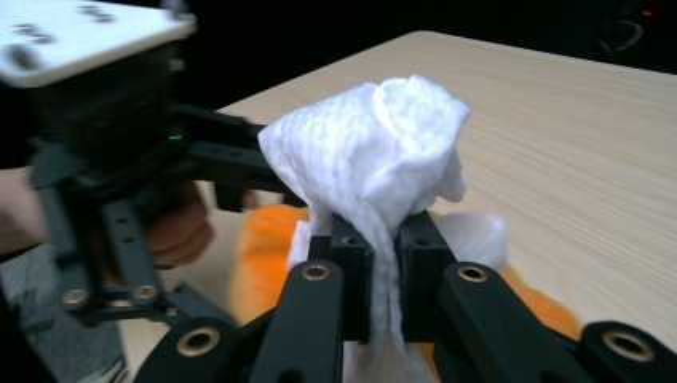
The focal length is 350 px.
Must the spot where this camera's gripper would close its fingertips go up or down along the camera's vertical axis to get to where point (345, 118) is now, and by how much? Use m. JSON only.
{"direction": "up", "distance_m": 0.025}

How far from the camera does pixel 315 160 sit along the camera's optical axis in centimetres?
8.6

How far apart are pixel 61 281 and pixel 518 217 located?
10.97 inches

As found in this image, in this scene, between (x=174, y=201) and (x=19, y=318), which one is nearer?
(x=174, y=201)

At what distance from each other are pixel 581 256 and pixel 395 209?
0.702ft

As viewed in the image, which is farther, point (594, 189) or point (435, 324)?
point (594, 189)

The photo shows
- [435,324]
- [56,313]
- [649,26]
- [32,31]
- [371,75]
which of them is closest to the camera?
[435,324]

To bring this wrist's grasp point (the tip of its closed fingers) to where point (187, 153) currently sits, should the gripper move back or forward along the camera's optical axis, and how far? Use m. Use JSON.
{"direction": "forward", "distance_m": 0.056}

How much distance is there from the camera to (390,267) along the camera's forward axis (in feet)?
0.27

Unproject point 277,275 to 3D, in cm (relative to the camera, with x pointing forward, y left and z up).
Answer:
(10.9, 1.9, -2.6)

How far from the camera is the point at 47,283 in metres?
1.28

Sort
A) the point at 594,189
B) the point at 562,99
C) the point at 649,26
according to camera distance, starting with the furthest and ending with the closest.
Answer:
the point at 649,26 → the point at 562,99 → the point at 594,189

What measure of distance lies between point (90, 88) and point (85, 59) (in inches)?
0.50

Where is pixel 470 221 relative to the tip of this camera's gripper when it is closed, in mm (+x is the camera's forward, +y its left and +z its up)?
(6, -36, -4)

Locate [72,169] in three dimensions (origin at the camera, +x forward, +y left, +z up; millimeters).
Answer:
(147, 114, 9)

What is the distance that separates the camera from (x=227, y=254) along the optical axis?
0.28 meters

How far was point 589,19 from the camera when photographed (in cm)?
149.0

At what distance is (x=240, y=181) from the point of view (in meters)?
0.17

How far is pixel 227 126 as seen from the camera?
0.18m

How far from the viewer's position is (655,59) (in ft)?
4.96

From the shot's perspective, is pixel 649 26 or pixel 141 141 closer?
pixel 141 141

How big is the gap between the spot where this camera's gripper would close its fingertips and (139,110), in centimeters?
11.2

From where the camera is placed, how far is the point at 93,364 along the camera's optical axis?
1.00 meters

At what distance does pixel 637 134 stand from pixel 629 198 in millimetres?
100

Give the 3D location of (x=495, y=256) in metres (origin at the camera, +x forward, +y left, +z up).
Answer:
(0.111, -0.051, -0.021)

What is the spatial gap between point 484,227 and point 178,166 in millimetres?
138

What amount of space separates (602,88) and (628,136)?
0.11m
